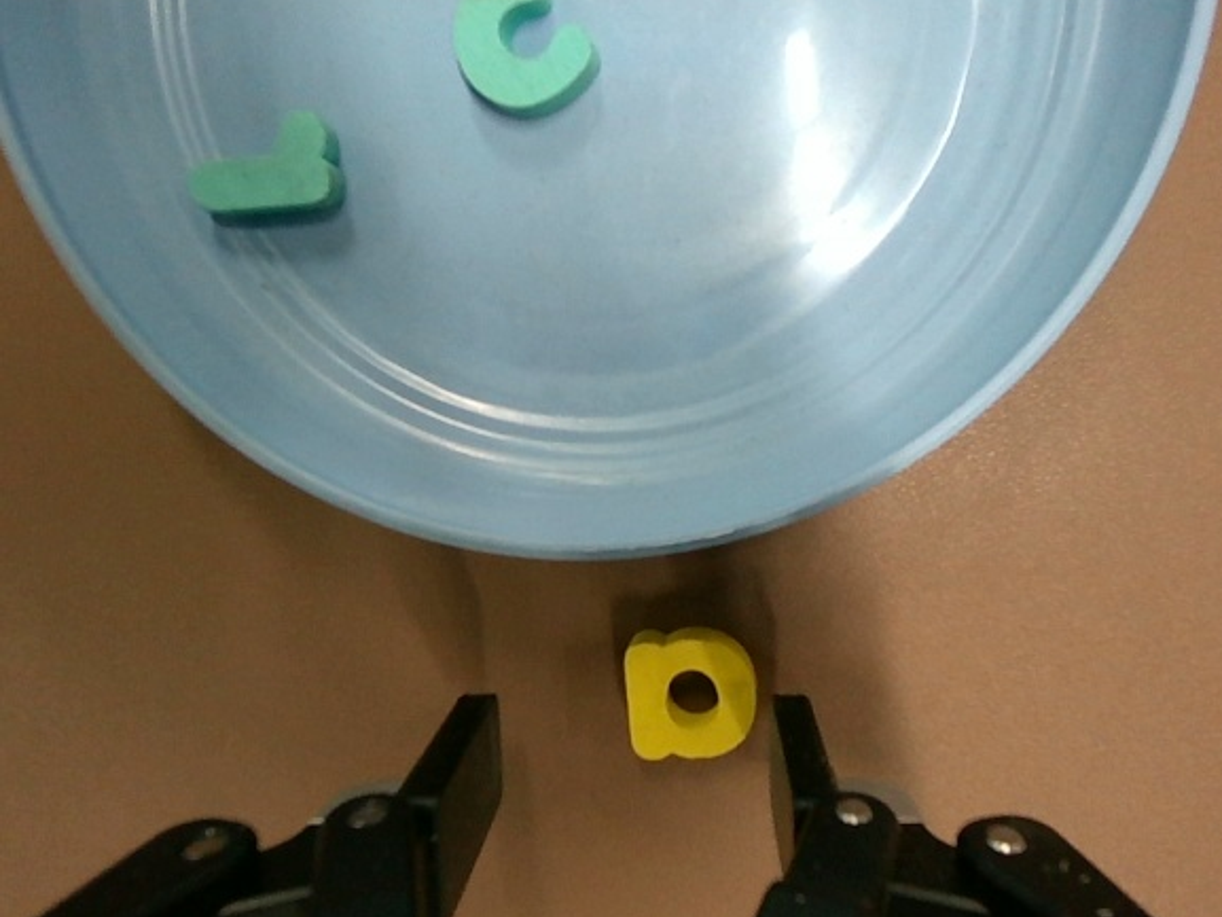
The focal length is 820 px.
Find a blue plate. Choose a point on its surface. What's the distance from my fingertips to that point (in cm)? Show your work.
Where the fingertips would meet: pixel (632, 736), depth ≈ 16.4 cm
Blue plate: pixel (657, 316), depth ≈ 15.3 cm
Ahead = object depth - fingertip depth = 15.3 - 16.4 = -1.1 cm
Right of the fingertips ≈ 0.5 cm
Down from the fingertips ≈ -8.3 cm
Total distance = sqrt(ahead^2 + right^2 + down^2) = sqrt((-1.1)^2 + 0.5^2 + (-8.3)^2) = 8.4 cm
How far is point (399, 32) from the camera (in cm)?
14.9
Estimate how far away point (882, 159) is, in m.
0.147
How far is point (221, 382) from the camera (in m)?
0.139
